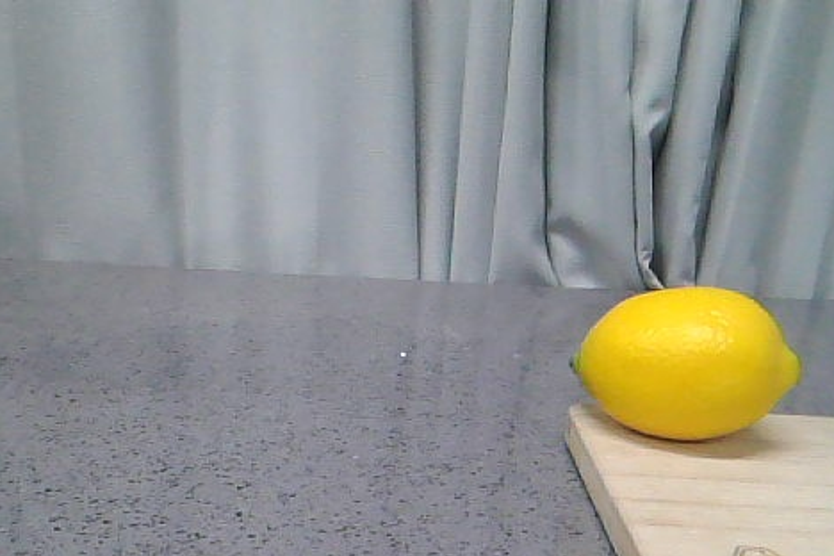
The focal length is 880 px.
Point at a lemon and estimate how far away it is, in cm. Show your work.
Position in the image: (685, 364)
Endpoints: (613, 418), (761, 306)
Span in pixels = sqrt((761 - 613)^2 + (418 - 306)^2) = 186 px
Actual span ≈ 7.5 cm
Depth = focal length * actual span / span in pixels = 880 * 7.5 / 186 = 35.5 cm
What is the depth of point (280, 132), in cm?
70.0
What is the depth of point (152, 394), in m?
0.459
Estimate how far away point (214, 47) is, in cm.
68.2
